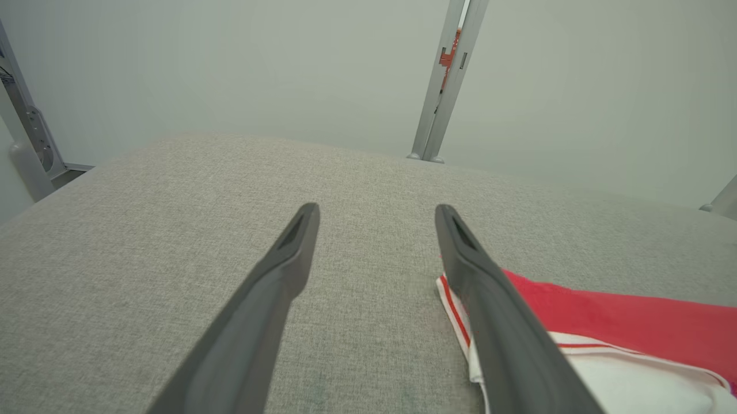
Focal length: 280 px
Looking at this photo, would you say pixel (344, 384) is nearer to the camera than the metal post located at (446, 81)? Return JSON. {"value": true}
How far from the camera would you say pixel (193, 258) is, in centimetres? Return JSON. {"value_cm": 21.1}
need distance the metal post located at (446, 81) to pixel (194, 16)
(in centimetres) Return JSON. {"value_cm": 57.4}
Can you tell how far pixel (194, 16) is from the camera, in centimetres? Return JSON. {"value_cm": 58.1}
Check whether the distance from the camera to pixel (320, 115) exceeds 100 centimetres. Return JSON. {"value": false}
